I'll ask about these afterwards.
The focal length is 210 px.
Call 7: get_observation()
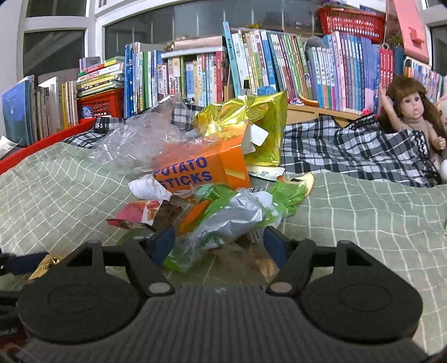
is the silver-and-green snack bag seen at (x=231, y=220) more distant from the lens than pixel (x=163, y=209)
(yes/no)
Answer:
no
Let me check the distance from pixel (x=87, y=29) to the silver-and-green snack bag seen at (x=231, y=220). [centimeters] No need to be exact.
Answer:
117 centimetres
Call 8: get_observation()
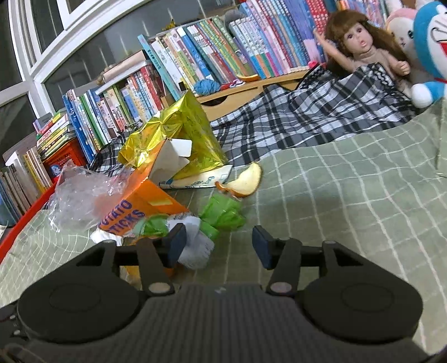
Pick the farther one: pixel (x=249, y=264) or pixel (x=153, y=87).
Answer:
pixel (x=153, y=87)
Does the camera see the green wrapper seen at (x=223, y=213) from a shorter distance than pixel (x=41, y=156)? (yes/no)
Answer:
yes
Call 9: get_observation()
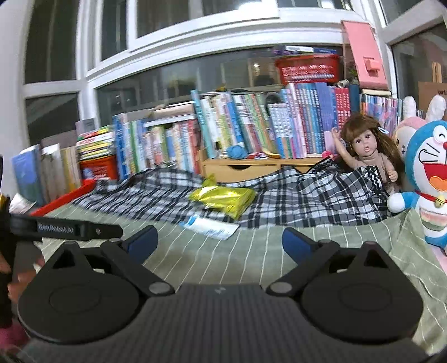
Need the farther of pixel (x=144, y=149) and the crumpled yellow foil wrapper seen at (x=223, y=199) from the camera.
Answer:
pixel (x=144, y=149)
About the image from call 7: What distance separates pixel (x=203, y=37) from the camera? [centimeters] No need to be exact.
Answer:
53 centimetres
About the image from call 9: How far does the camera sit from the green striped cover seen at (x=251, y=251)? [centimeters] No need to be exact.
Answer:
35 centimetres
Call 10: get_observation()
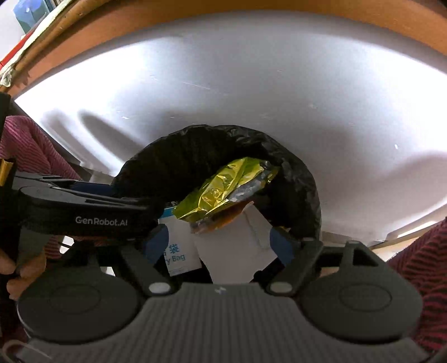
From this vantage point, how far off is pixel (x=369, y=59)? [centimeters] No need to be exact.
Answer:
12 centimetres
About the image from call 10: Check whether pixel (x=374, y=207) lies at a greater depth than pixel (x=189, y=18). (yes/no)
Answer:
yes
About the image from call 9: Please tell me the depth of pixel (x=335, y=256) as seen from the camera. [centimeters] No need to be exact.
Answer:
7 centimetres
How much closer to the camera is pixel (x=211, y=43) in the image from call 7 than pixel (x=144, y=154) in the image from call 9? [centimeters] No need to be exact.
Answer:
23 centimetres
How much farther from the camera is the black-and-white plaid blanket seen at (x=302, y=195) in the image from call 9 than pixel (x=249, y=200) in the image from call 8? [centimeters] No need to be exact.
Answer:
31 centimetres
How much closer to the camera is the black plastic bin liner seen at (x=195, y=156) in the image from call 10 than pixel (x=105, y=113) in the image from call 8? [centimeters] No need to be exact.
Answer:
25 centimetres
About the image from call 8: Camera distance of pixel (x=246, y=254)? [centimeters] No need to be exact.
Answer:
18 centimetres
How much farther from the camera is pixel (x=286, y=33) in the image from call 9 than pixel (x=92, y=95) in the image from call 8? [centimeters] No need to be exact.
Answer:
8 centimetres
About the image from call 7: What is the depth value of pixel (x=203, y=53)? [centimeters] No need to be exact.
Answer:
53 centimetres
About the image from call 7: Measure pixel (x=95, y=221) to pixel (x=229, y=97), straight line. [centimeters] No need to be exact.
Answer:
47 centimetres
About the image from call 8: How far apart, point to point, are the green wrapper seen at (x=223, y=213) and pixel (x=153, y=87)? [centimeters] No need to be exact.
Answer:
46 centimetres
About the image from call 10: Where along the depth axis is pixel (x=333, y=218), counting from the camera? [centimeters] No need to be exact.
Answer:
41 centimetres
